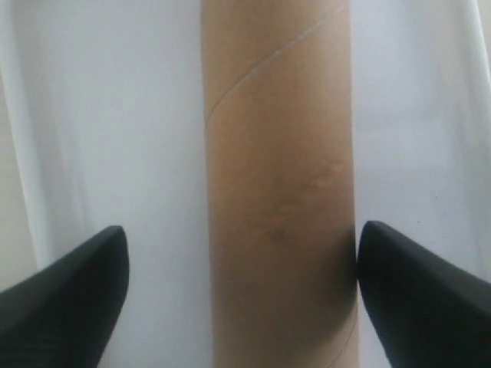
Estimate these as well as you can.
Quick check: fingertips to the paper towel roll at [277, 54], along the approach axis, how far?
The paper towel roll at [277, 54]: 1.1 cm.
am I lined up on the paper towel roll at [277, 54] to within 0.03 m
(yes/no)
No.
